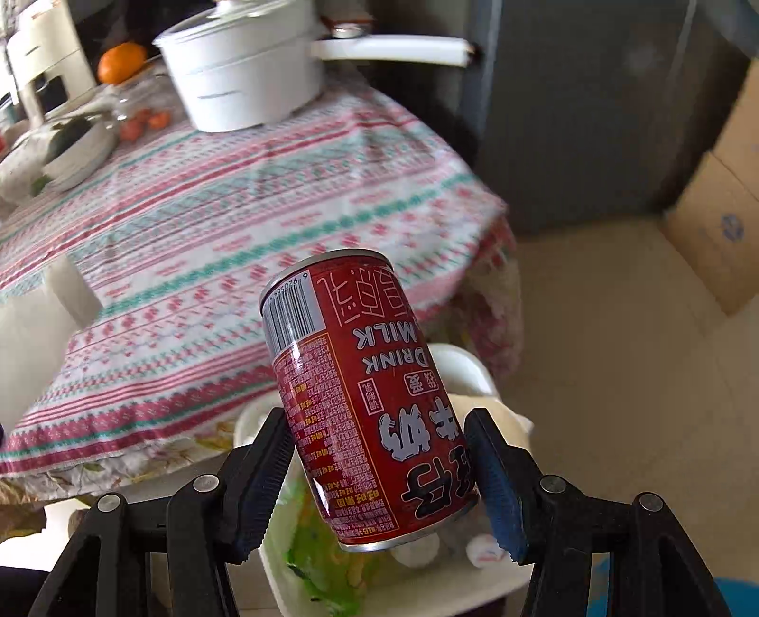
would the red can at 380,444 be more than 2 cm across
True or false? True.
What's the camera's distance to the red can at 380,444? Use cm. 8.7 cm.
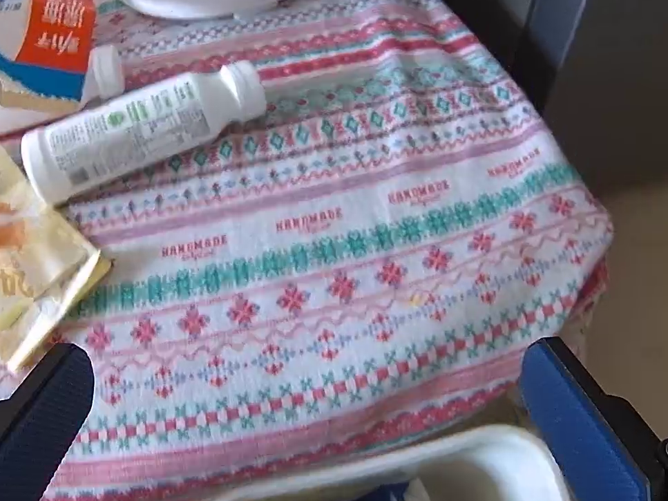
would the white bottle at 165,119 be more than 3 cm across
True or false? True.
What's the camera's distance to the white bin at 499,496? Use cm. 28.5 cm.
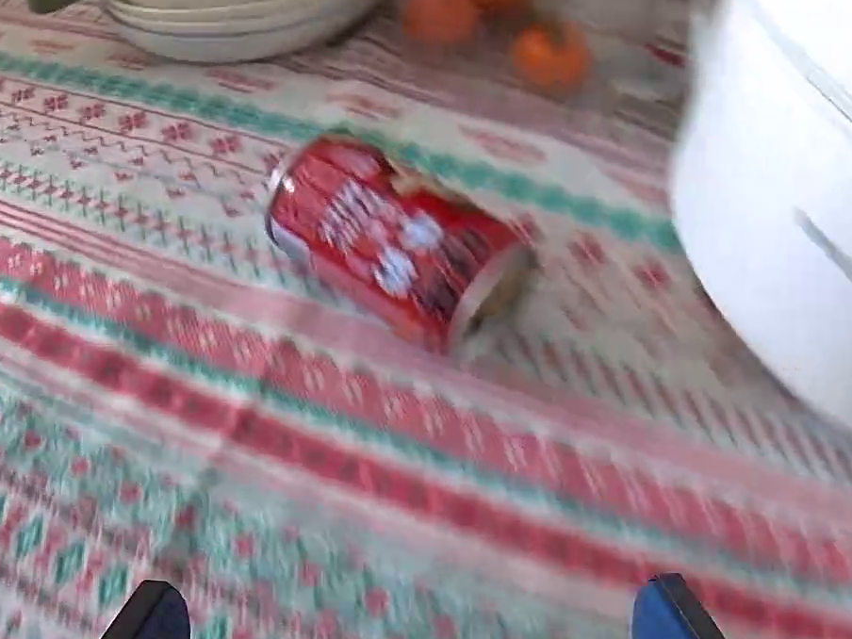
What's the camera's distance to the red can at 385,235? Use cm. 19.9 cm.
